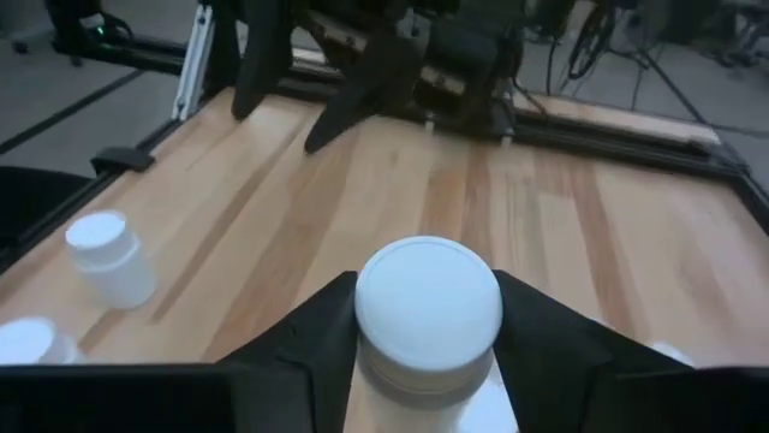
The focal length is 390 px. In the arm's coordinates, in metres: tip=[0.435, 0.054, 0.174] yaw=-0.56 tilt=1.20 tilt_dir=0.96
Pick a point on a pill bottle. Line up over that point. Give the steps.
Pill bottle: pixel (428, 298)
Going straight down, the gripper lands at: (422, 285)
Error right in the image ≈ -0.002 m
Error up in the image ≈ -0.013 m
Image right, in the arm's axes = (cos(yaw), sin(yaw)) = (cos(-0.56), sin(-0.56)) = (0.847, -0.531)
Image up, in the arm's axes = (-sin(yaw), cos(yaw)) = (0.531, 0.847)
Move = error right × image right + error up × image up = -0.002 × (0.847, -0.531) + (-0.013) × (0.531, 0.847) = (-0.009, -0.010) m
Target = tip + move = (0.435, 0.054) + (-0.009, -0.010) = (0.426, 0.044) m
Distance to move = √((-0.009)² + (-0.010)²) = 0.013 m
Lined up before moving (within 0.02 m)? 0.013 < 0.02, so yes
